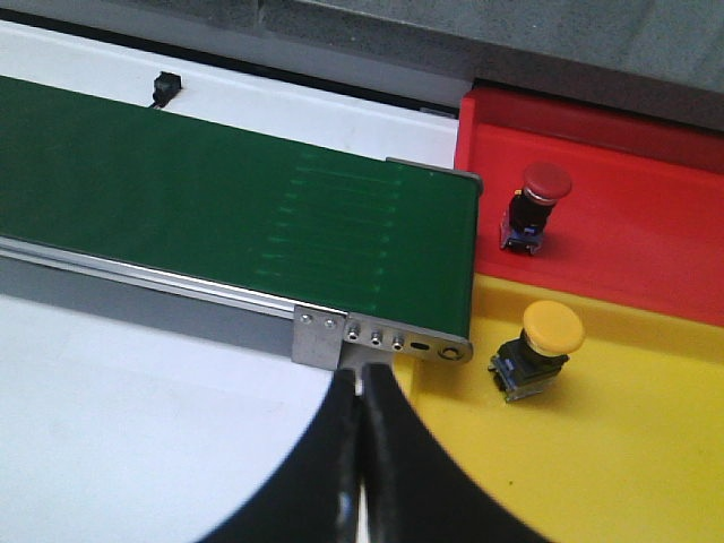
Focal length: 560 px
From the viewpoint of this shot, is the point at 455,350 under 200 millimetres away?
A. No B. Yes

A.

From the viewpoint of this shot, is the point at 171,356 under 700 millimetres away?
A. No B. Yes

B.

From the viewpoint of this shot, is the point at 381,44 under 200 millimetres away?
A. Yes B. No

B.

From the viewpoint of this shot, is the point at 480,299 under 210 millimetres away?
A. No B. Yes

A.

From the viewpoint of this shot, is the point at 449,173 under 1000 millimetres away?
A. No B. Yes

B.

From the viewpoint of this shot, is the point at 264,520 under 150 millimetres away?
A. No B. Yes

B.

